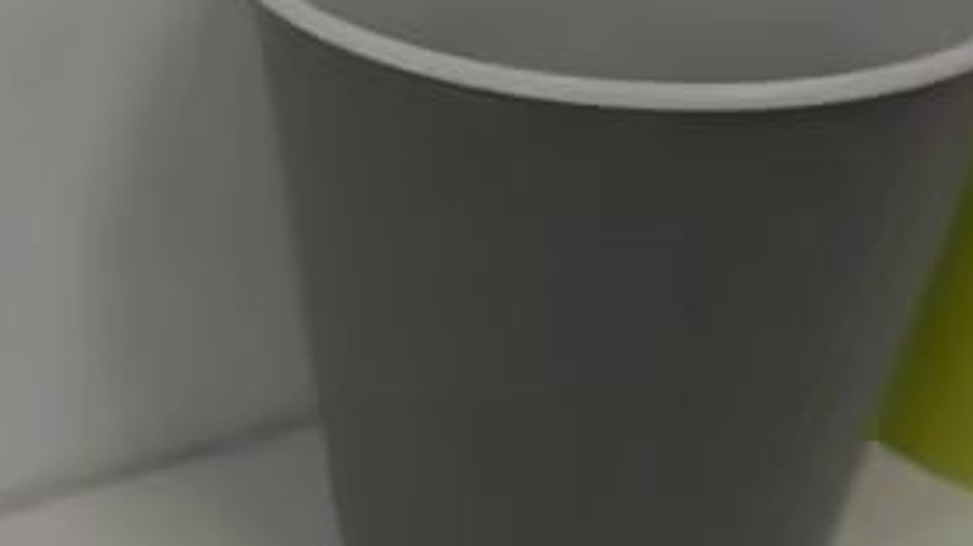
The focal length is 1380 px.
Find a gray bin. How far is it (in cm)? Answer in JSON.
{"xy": [610, 229], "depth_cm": 29.4}
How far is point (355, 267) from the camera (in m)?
0.338
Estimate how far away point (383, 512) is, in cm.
39.0
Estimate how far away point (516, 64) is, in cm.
45.8
